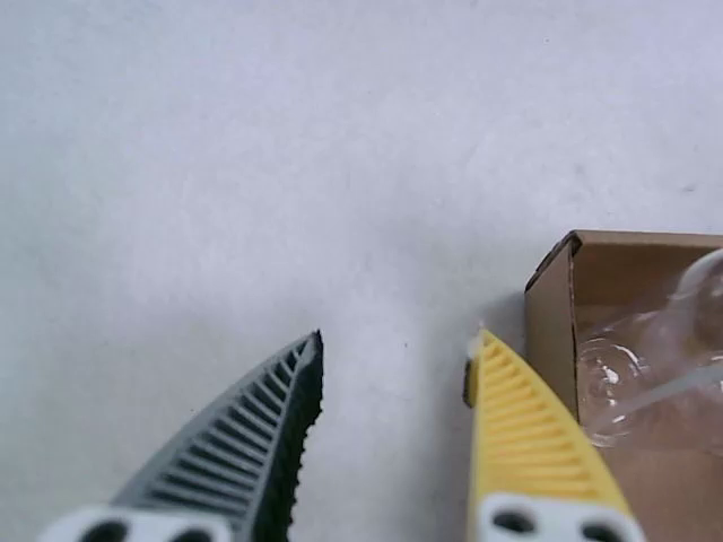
The spot at pixel column 132, row 408 lies at roughly 19cm from the camera.
The camera is separated from the spot at pixel column 689, row 154 by 23cm.
The camera's distance to the spot at pixel column 383, row 289 comes out to 20cm.
The depth of the spot at pixel column 166, row 352 is 20cm.
The Euclidean distance from the spot at pixel column 88, row 17 to the spot at pixel column 602, row 351 measures 27cm.
